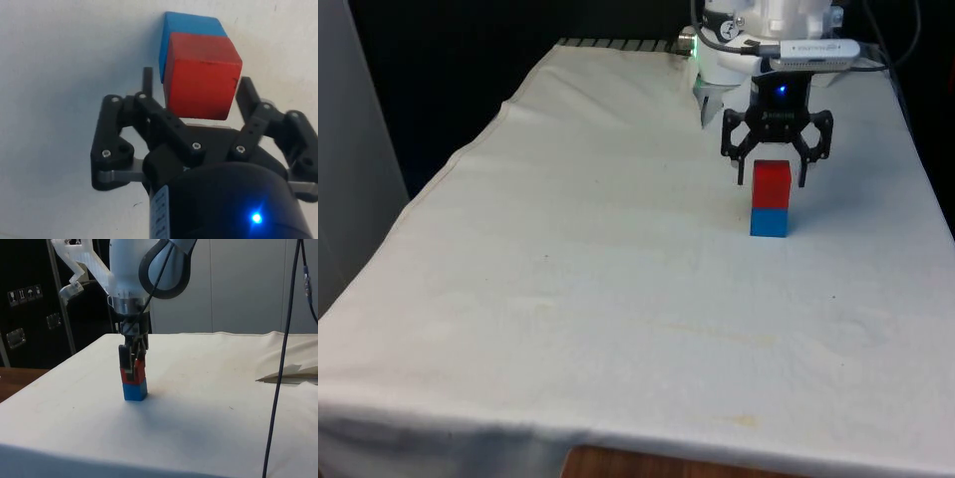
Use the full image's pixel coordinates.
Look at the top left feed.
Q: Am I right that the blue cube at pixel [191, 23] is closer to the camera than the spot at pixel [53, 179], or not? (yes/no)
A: yes
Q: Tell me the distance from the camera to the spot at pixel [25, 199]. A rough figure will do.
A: 44 cm
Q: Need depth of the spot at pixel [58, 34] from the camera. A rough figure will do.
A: 29 cm
